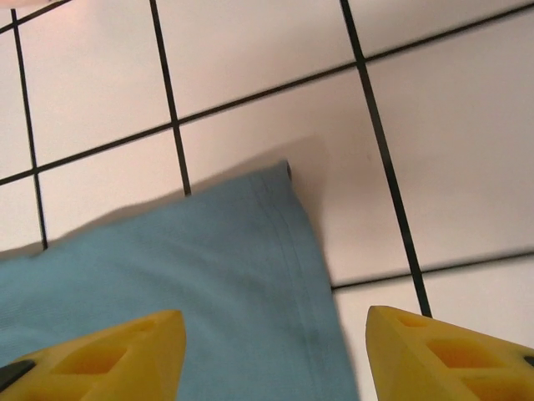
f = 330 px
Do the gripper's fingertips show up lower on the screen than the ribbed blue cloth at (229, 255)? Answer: Yes.
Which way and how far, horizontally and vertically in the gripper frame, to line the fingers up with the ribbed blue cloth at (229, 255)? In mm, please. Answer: 21 mm to the left; 25 mm down.
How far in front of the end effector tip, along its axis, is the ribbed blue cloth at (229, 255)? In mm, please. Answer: About 70 mm.
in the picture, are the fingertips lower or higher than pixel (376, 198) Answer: Lower.
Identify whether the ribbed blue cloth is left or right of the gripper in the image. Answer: Left.
